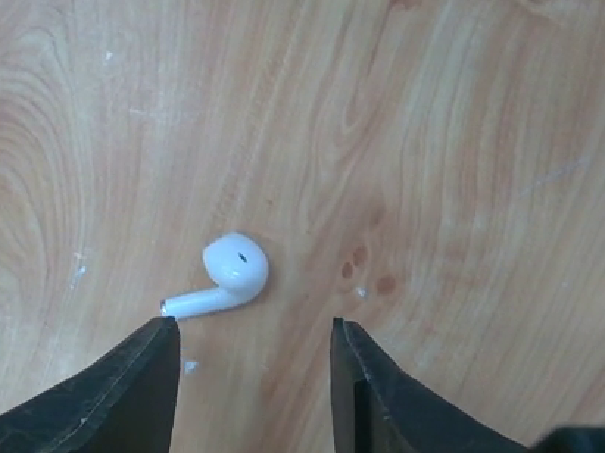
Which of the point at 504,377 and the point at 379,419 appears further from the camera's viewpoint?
the point at 504,377

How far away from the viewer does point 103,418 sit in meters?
0.086

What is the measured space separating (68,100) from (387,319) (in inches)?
4.21

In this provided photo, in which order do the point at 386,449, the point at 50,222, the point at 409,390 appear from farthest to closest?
the point at 50,222, the point at 409,390, the point at 386,449

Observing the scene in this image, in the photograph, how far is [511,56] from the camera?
17.9 cm

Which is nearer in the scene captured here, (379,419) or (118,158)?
(379,419)

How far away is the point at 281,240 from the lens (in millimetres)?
175

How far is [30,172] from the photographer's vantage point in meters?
0.172

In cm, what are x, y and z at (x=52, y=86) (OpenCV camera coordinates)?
(-6.9, -3.9, 17.3)

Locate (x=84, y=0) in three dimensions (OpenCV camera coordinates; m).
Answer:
(-0.060, -0.062, 0.174)

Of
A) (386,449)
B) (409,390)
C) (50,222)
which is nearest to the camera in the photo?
(386,449)

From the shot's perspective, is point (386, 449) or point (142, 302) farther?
point (142, 302)

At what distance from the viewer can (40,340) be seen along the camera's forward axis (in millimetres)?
171

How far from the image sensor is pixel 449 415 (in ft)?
0.293

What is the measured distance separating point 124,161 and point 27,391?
0.229 feet

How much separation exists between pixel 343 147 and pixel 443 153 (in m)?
0.028

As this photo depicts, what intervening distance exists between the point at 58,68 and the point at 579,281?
0.512 feet

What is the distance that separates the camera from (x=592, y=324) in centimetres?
17.8

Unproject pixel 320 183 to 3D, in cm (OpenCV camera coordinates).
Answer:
(0.5, -1.2, 17.6)

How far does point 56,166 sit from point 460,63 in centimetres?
11.5

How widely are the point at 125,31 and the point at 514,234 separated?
121 millimetres

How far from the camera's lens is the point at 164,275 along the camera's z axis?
6.80 inches

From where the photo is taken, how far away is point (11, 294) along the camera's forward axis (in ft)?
0.560
